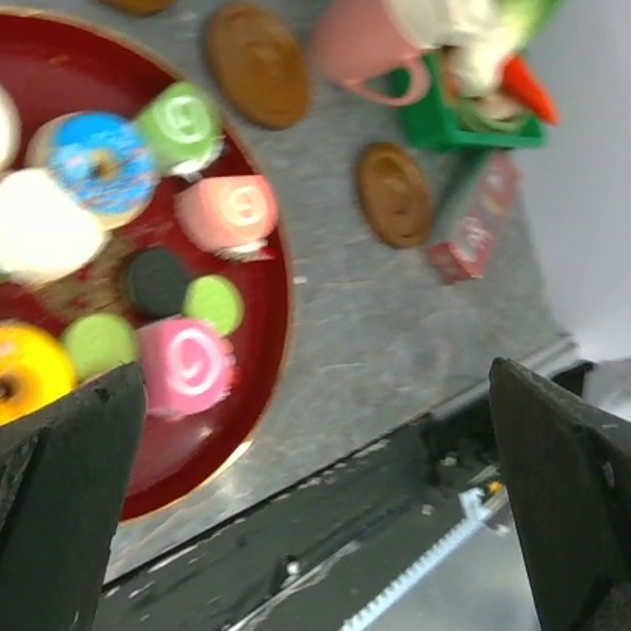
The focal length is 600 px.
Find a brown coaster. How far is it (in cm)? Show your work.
Position in the image: (255, 55)
Edges: (228, 3), (289, 126)
Span in pixels = √((289 − 228)² + (126 − 3)²) = 137 px
Real span ≈ 10.8 cm
Distance = focal length × real span ÷ span in pixels = 600 × 10.8 ÷ 137 = 47.3 cm
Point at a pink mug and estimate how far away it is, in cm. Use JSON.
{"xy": [380, 26], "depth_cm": 49.7}
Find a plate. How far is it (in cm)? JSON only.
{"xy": [61, 64], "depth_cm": 37.4}
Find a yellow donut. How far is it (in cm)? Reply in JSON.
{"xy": [6, 369], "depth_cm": 29.6}
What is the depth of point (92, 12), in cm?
40.2
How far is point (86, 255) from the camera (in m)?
0.33
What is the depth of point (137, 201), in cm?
35.8
